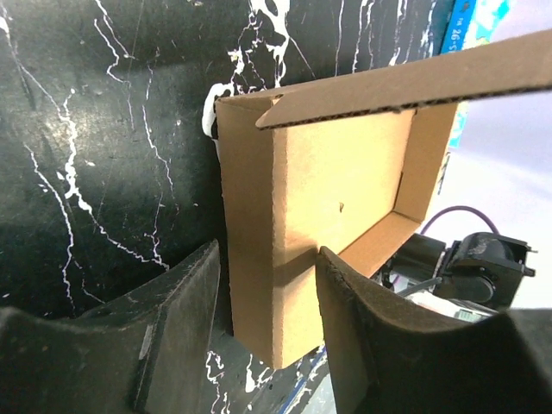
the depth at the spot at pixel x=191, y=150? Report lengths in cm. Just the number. 12.4
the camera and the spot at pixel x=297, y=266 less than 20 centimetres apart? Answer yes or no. yes
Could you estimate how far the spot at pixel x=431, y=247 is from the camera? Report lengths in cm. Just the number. 42.5
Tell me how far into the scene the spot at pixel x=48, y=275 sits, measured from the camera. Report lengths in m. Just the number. 0.095
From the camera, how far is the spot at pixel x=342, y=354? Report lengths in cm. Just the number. 9.2
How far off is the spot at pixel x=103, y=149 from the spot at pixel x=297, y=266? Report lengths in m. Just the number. 0.089
